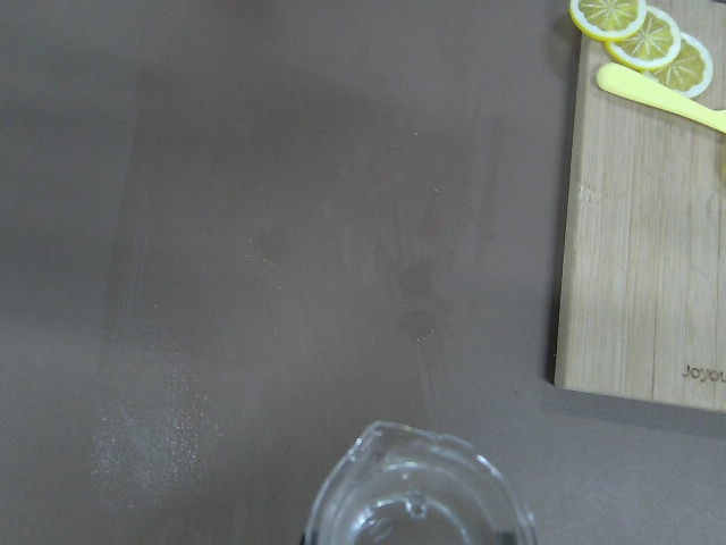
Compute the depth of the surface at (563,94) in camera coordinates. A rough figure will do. 42 cm
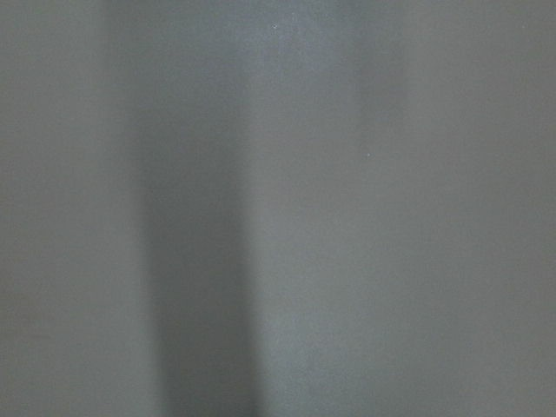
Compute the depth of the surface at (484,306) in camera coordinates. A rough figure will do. 36 cm
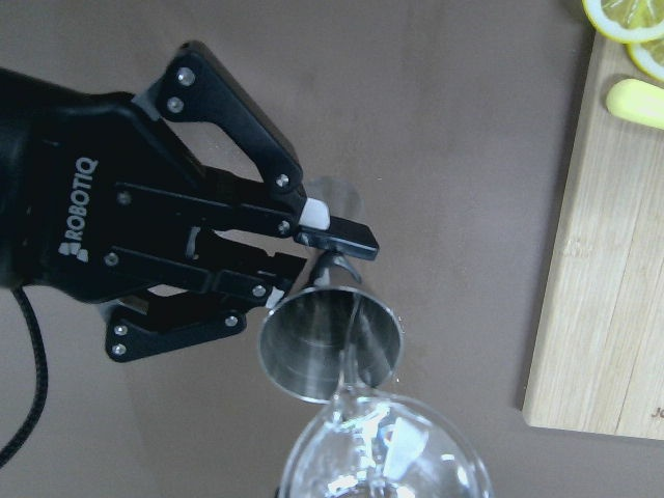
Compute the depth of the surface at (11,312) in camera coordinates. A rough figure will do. 40 cm
